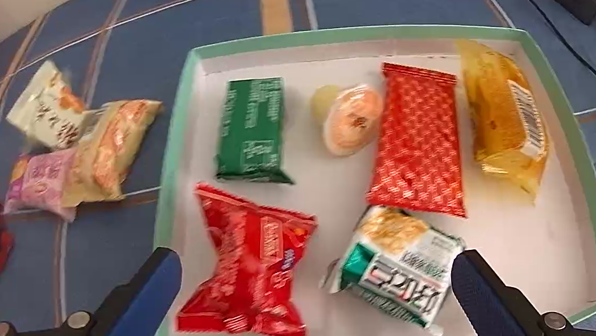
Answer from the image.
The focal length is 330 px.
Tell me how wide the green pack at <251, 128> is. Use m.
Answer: 0.042m
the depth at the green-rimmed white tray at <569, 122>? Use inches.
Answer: 7.6in
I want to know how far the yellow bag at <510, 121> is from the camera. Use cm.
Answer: 16.5cm
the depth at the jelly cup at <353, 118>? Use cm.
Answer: 20.4cm
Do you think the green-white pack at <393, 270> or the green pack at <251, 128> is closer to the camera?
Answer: The green-white pack
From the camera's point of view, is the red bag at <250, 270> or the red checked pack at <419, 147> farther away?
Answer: The red checked pack
